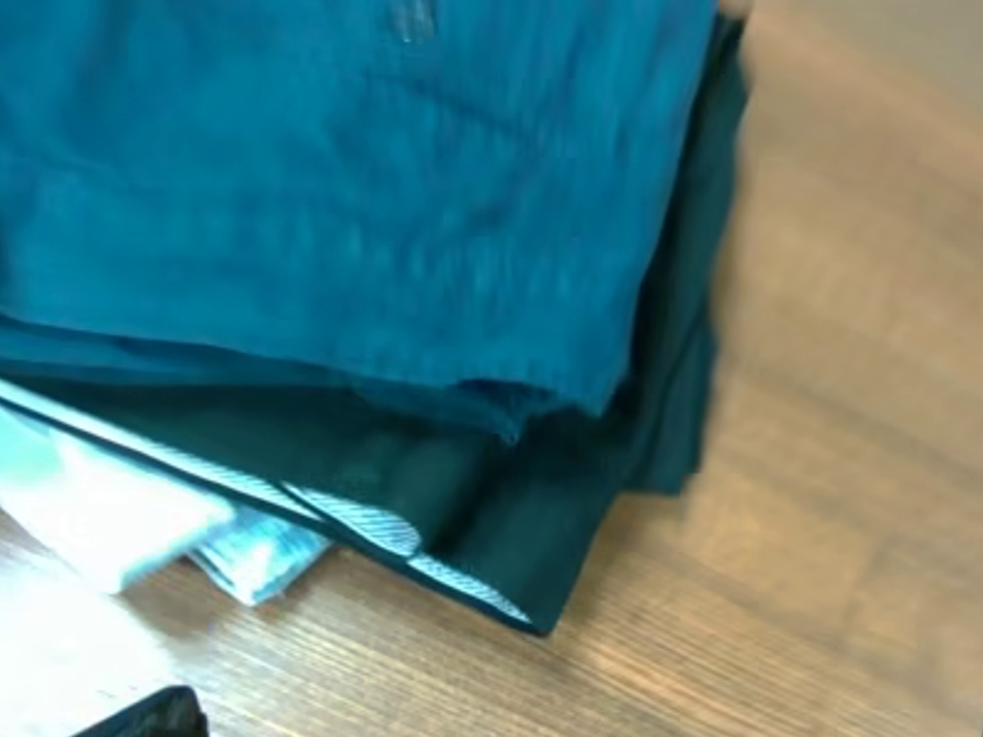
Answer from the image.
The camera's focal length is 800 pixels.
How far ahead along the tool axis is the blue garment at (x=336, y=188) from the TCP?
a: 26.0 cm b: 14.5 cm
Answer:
b
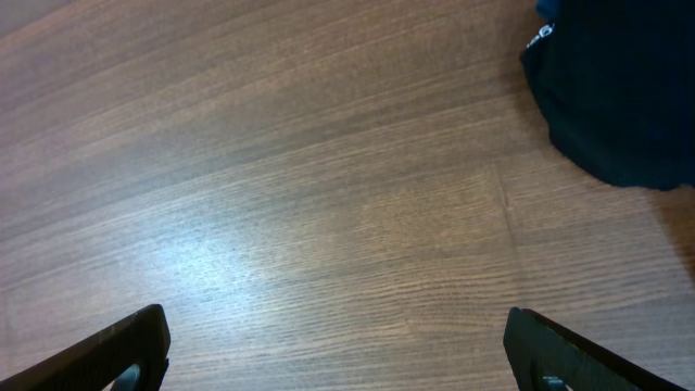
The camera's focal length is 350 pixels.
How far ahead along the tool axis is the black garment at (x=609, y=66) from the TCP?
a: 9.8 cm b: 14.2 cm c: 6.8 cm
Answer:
b
